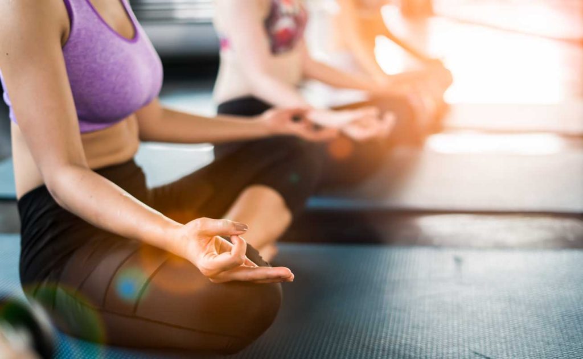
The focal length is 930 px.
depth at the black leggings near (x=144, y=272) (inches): 55.3
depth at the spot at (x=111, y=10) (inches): 61.3
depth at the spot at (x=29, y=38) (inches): 53.8
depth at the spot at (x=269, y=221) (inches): 73.4
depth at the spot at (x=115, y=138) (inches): 65.4
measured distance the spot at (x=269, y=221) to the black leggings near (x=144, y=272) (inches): 19.5
